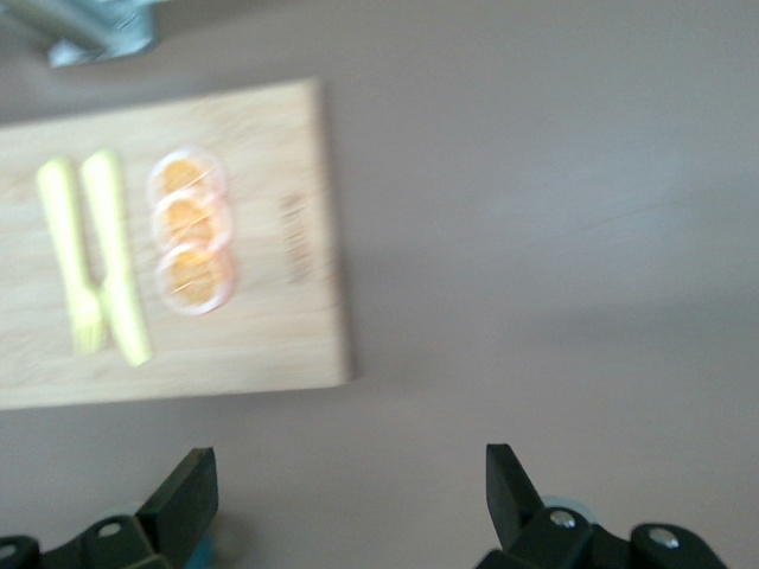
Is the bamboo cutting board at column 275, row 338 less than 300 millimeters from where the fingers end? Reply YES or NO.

YES

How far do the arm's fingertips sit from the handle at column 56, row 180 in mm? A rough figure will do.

350 millimeters

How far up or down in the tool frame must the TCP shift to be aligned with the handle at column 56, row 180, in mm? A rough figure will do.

up by 120 millimeters

